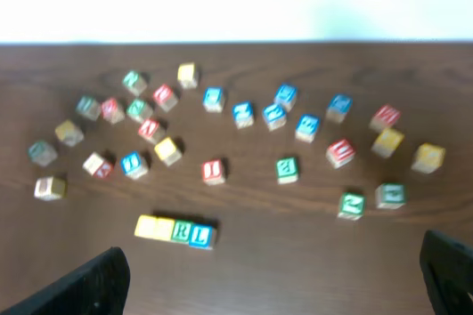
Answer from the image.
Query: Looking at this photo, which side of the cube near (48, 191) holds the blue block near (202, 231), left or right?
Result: right
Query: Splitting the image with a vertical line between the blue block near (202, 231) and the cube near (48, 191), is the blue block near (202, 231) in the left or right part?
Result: right
